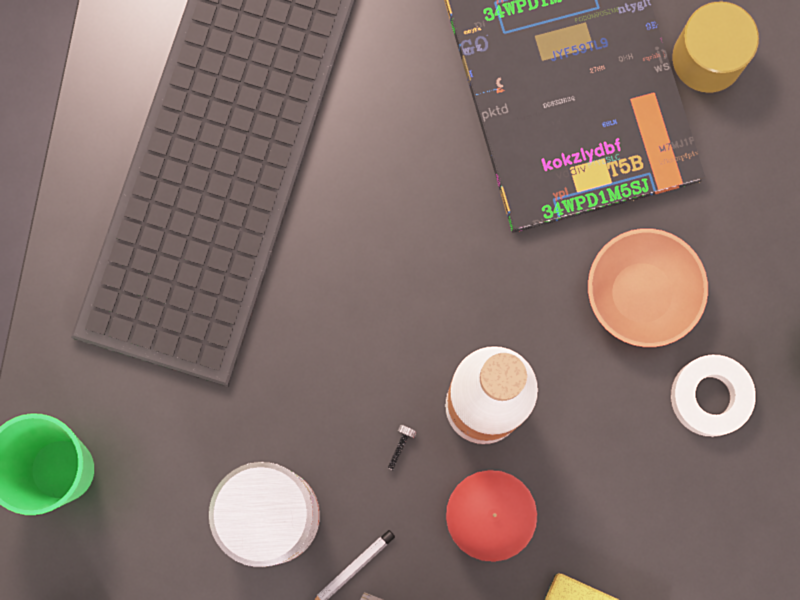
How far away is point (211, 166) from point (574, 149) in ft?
0.95

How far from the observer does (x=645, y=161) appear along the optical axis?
1217 millimetres

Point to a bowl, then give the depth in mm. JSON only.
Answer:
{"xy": [648, 287], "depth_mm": 1214}

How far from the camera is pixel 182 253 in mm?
1206

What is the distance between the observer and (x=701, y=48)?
119.1cm

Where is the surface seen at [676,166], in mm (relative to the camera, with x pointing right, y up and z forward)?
(222, 107, 1217)

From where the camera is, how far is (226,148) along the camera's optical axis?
121.7cm

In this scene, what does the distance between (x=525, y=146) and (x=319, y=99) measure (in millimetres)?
170

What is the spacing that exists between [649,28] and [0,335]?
1.09 m

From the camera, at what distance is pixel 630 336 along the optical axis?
1.19 m

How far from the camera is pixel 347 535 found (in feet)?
3.90

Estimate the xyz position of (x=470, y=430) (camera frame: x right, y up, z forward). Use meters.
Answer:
(0.051, -0.095, 1.104)

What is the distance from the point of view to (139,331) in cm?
119.4

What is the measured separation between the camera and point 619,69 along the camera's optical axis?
4.032 feet

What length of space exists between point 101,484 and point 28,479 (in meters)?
0.06

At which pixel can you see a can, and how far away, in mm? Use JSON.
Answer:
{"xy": [263, 514], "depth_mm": 1081}
